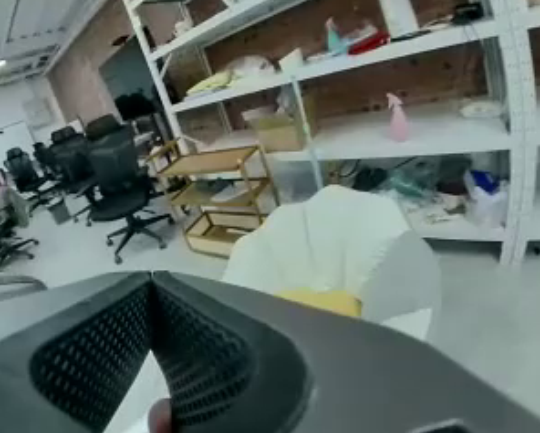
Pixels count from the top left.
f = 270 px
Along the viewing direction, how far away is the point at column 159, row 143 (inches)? ~101.9 in
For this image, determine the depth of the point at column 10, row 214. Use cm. ~210.1 cm
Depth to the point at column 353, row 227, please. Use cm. ~111.2 cm
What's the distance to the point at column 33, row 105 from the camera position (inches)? ~152.3 in
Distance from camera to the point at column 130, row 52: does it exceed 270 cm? no
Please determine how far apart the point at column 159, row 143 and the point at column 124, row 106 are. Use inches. ~21.9 in
